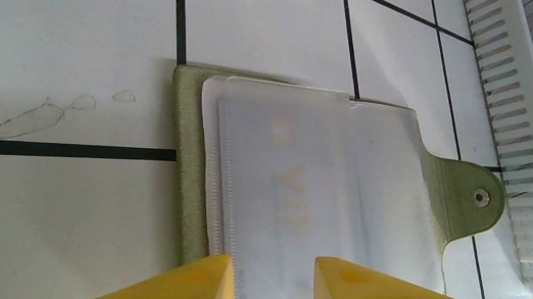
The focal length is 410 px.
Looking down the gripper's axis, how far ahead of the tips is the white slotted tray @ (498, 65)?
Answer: roughly 8.7 in
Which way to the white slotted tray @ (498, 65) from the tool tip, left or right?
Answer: right
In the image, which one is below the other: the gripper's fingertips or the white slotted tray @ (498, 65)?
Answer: the gripper's fingertips
